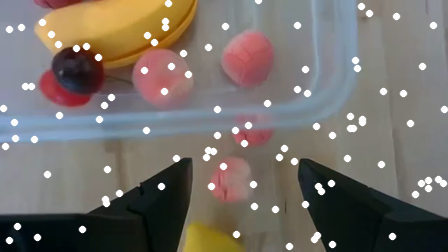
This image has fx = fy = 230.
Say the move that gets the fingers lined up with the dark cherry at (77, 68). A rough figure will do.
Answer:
Left: 0.08 metres and up: 0.05 metres.
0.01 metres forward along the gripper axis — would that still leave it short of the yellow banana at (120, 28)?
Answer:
Yes.
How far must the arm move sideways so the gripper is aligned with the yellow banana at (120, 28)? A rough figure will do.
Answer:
Left: 0.06 metres.
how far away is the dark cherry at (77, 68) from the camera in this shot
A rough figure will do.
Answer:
~0.11 metres.
